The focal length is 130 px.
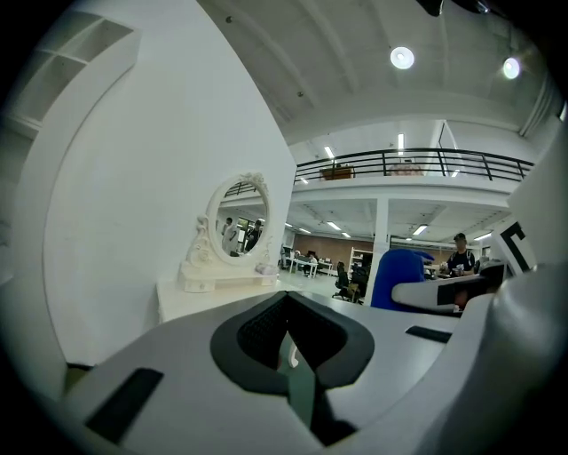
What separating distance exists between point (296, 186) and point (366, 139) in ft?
10.29

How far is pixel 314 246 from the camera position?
6.21m

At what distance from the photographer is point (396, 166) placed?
2351 millimetres

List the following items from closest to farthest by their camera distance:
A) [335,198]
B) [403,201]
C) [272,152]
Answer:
[272,152]
[403,201]
[335,198]

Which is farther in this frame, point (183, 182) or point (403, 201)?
point (403, 201)

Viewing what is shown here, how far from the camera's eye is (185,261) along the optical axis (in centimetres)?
63.2

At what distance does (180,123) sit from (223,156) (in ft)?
1.08

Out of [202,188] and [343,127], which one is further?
[343,127]

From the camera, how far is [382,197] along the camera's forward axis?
2.24 m

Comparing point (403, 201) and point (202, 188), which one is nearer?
point (202, 188)

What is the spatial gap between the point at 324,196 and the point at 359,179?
35.20 inches

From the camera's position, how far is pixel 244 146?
34.65 inches

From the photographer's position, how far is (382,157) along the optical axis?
2456mm

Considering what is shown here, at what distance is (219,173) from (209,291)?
0.70 m

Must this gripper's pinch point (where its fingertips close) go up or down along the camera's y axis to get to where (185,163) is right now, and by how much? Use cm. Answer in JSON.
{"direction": "up", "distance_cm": 39.2}

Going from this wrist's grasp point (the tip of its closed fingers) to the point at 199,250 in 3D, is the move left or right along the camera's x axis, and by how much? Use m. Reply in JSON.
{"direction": "left", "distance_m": 0.511}

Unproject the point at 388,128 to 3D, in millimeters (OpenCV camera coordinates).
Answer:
(3242, -3075, 3054)

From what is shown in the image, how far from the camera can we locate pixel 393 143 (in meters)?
3.46

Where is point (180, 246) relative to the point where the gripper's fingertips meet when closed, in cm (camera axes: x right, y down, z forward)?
(-58.1, 6.3, 50.4)

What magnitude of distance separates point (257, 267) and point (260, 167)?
2.642 feet

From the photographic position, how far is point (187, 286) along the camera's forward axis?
54.1cm

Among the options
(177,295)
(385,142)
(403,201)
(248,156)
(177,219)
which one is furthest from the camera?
(385,142)

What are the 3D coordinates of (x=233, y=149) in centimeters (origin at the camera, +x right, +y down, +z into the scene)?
(-35.8, -52.0, 81.3)

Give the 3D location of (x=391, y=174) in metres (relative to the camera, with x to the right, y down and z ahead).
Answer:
(2.300, -1.103, 2.357)

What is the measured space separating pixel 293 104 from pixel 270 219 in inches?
167.53

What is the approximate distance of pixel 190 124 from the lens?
0.56 metres

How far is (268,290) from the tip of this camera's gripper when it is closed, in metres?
0.92
